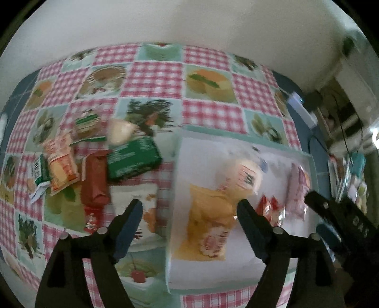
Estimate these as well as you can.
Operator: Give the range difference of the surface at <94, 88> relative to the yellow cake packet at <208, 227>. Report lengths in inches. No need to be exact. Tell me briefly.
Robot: 4in farther.
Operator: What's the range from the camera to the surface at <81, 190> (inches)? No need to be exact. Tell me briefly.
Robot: Maybe 6in.
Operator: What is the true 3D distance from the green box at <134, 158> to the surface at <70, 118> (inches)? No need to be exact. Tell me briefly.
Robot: Around 7in, point to point.
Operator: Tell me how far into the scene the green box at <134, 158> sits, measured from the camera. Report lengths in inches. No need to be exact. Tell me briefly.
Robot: Close to 7in.
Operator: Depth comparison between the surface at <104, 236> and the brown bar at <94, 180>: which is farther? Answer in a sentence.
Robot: The farther one is the brown bar at <94, 180>.
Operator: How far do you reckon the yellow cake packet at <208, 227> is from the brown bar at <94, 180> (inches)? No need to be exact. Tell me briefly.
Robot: Roughly 6in.
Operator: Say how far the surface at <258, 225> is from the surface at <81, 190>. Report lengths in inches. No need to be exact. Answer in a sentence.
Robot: The distance is about 8in.
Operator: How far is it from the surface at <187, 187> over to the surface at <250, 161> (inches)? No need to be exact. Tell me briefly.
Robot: Estimated: 4in.
